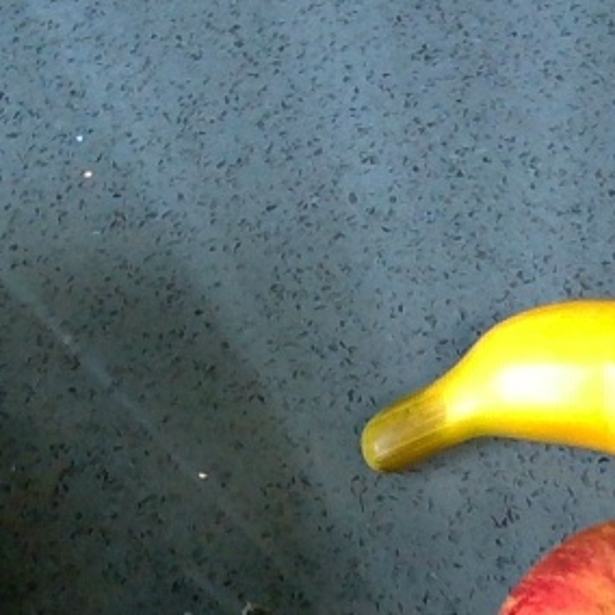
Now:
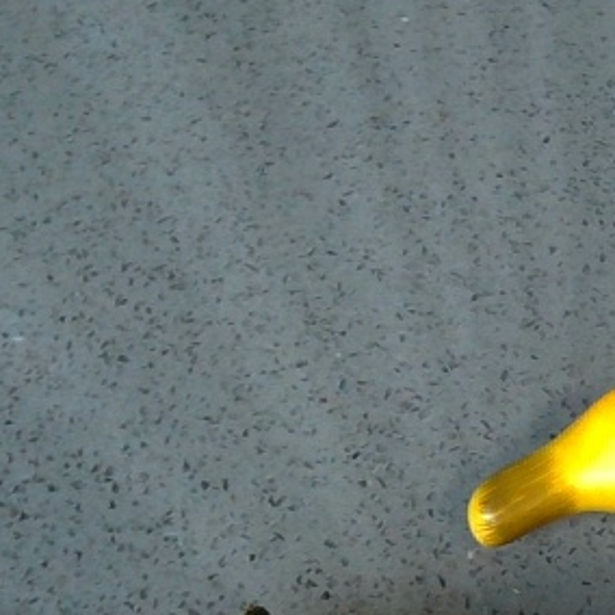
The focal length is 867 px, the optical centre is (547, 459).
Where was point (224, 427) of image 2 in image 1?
out of view
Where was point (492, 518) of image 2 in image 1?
out of view
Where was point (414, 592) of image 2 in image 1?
out of view
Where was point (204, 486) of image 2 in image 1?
[611, 192]
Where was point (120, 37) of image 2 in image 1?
out of view
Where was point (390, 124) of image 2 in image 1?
out of view
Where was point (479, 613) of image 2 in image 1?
out of view
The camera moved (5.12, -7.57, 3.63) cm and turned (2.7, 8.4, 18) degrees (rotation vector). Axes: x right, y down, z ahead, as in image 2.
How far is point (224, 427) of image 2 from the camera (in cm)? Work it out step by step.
In image 1: out of view, so can't triangulate
Depth by eye ≈ 25.1 cm
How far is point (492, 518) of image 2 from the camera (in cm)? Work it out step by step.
In image 1: out of view, so can't triangulate
Depth by eye ≈ 21.9 cm
